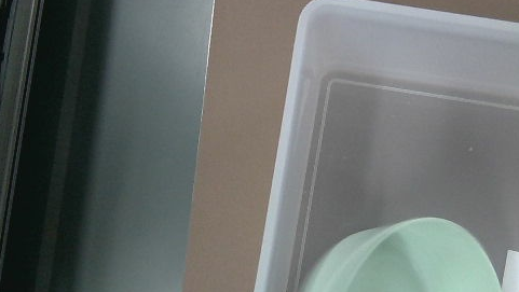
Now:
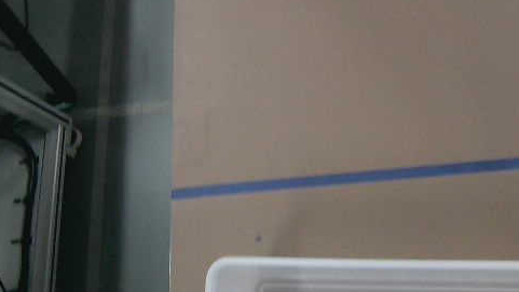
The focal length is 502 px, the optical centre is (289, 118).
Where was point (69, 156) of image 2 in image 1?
out of view
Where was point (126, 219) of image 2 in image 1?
[110, 55]
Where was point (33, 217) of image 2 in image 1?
[7, 33]
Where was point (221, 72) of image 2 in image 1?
out of view
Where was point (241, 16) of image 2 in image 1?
out of view
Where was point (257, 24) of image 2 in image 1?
out of view
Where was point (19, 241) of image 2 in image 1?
out of view
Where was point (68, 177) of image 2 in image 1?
out of view
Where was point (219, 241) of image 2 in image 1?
[277, 19]
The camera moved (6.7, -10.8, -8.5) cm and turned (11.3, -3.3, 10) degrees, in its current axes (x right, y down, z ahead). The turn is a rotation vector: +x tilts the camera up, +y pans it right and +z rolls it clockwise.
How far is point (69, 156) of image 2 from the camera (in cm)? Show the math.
Match in image 1: out of view, so can't triangulate
Estimated depth ≈ 139.4 cm
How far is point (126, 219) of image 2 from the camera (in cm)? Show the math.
Match in image 1: (110, 55)
Lens distortion: small
Without the rotation = (110, 55) rotated by (-11.3, 3.3, -10) degrees = (142, 183)
Parallax in y = 183 − 219 = -36 px
Pixels from centre = 183 − 118 = 65 px
Depth = (focal length × move down − pixels from centre × move ahead) / parallax = (502 × (-10.8) − 65 × (-8.5)) / (-36) = (-5421.6 − (-552.5)) / (-36) = -4869.1 / (-36) = 135.3 cm
